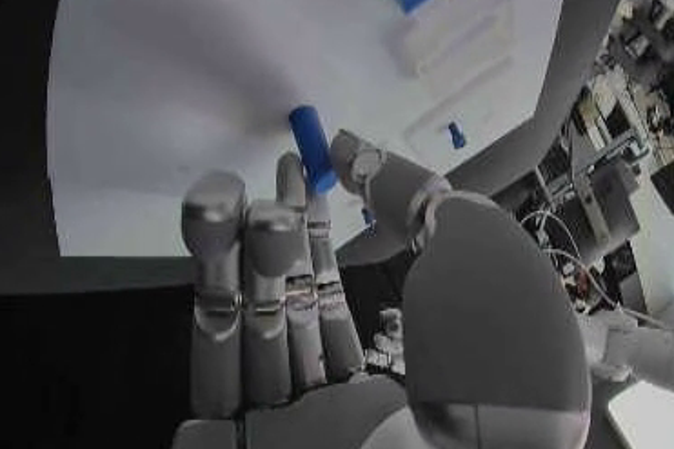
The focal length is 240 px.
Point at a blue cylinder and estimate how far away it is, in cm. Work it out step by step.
Position in the image: (304, 120)
Opposite edges: (300, 106), (326, 189)
Size in pixels = sqrt((326 - 300)**2 + (189 - 106)**2) = 87 px
True size ~ 4.0 cm
Distance = focal length * true size / size in pixels = 240 * 4.0 / 87 = 11.0 cm
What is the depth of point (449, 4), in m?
0.108
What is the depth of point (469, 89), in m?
0.181
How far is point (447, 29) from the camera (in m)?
0.124
